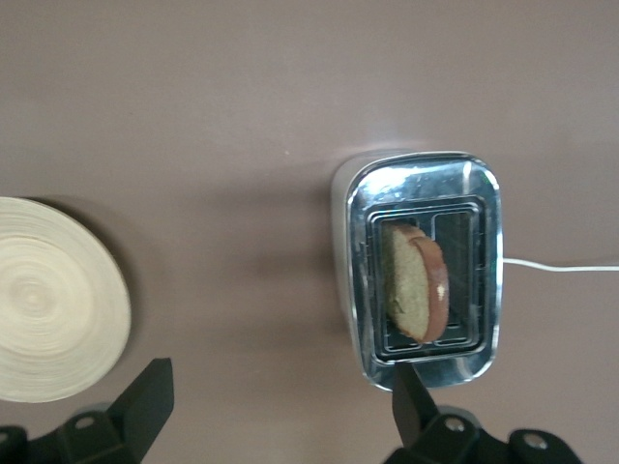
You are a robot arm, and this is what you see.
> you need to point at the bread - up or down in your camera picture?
Up.
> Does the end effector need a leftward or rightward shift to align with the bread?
Right.
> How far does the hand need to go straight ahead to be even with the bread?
Approximately 17.8 cm.
